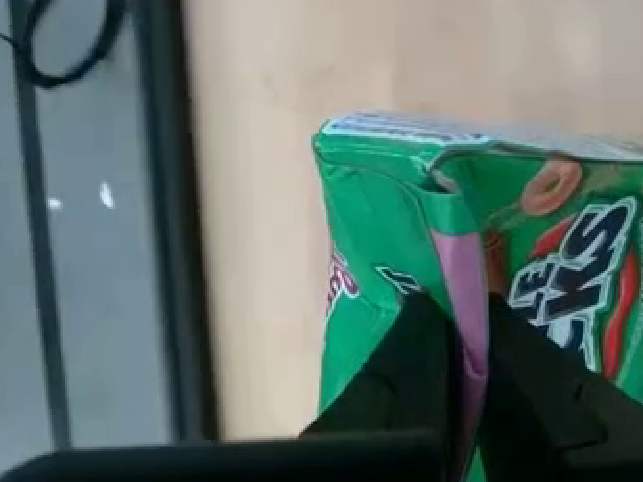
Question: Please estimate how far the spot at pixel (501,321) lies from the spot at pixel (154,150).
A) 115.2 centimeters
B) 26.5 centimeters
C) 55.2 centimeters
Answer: B

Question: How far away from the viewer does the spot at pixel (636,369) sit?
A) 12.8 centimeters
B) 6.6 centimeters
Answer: A

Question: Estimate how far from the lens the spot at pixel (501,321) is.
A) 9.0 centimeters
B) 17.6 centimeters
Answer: A

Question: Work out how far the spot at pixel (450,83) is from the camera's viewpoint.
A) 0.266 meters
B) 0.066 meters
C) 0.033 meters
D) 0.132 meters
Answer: A

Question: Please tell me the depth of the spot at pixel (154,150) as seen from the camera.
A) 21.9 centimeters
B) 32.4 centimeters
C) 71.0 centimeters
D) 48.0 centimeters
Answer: B

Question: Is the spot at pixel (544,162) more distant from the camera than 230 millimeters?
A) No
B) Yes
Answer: A

